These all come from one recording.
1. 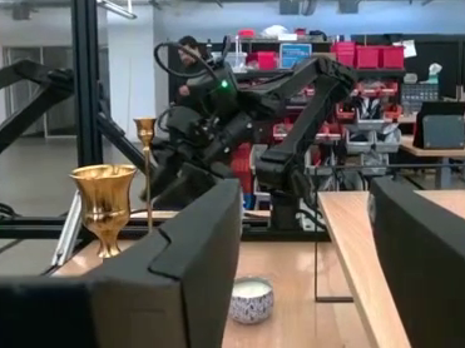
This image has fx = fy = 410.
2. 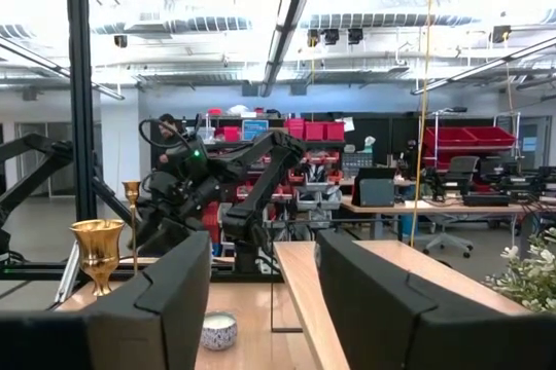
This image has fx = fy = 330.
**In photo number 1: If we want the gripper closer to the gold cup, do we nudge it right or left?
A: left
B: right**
A: left

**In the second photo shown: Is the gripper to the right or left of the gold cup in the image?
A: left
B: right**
B: right

